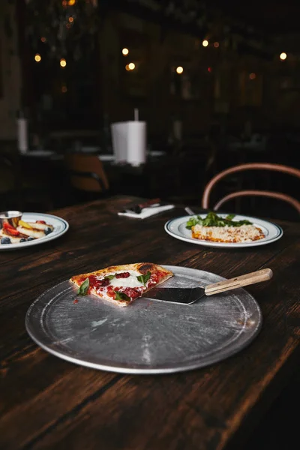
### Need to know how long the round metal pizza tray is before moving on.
About 0.36 m.

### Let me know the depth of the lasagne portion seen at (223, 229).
About 1.49 m.

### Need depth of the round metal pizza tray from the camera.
About 1.03 m.

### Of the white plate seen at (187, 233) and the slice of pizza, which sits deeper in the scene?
The white plate.

